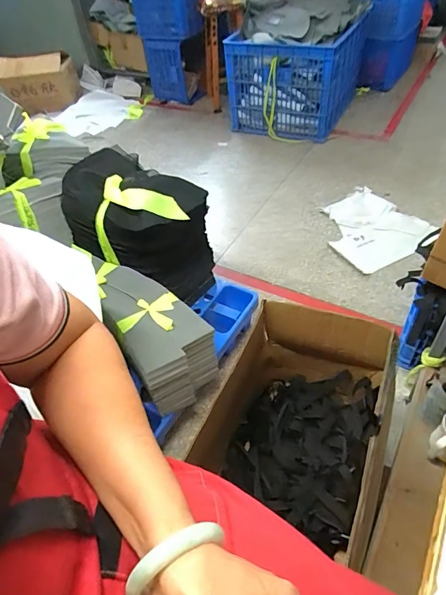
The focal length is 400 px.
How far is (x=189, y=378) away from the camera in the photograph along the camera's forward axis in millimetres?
1025

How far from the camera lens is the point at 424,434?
0.92m

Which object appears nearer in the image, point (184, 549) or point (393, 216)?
point (184, 549)

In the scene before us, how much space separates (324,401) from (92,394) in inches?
33.11

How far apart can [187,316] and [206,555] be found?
78.4 centimetres

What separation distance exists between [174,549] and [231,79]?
2.34 m

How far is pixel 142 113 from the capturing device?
2613 millimetres

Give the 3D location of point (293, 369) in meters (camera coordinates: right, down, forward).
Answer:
(0.201, 0.205, 1.143)

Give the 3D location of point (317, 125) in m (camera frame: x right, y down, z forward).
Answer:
(0.517, -0.936, 2.181)

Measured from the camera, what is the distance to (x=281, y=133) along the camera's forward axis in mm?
2291

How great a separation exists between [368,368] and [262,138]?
1.73 metres

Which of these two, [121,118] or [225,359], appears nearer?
[225,359]

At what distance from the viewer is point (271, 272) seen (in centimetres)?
159.4

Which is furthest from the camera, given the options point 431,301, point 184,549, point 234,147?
point 234,147

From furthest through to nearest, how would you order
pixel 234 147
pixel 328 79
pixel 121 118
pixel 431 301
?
pixel 121 118, pixel 234 147, pixel 328 79, pixel 431 301

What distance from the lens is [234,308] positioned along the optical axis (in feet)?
4.36

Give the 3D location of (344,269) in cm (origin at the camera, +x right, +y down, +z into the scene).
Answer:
(47.2, -10.8, 155.2)

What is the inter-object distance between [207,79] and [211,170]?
75.6 centimetres

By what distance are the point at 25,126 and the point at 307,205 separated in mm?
1178

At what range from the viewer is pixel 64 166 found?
127.9 cm

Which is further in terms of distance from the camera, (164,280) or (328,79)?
(328,79)

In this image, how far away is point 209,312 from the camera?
1.33m

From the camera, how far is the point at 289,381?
118.7 centimetres
